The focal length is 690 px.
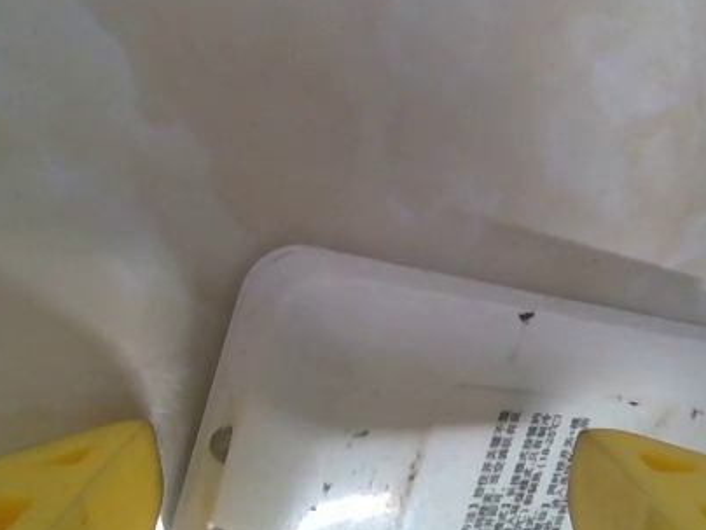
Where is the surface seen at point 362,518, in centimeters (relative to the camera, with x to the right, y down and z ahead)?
(0.1, 3.4, 9.6)

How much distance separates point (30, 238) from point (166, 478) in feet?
0.13

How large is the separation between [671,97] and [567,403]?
2.34 inches

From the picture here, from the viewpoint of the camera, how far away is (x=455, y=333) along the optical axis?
9.5 centimetres

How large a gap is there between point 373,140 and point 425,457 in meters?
0.05

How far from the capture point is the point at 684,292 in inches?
5.43

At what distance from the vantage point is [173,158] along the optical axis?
90 mm

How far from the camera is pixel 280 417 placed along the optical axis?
0.287 feet

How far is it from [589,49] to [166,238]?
7.5 cm

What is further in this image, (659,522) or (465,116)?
(465,116)

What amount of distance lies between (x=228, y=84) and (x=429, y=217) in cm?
3.8

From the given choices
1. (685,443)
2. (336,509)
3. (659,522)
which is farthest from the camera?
(685,443)

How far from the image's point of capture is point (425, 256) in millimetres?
111

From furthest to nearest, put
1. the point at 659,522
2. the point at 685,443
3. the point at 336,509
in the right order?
the point at 685,443
the point at 336,509
the point at 659,522

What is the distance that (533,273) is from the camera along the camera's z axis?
0.12 m

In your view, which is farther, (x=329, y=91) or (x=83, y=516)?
(x=329, y=91)

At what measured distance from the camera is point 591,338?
106 millimetres

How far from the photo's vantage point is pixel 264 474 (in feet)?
0.29

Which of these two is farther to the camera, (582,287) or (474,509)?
(582,287)

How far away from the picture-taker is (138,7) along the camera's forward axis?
83 mm

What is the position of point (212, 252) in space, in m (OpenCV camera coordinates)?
(-0.020, -0.002, 0.096)

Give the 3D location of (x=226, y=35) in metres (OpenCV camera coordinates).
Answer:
(-0.017, -0.030, 0.088)
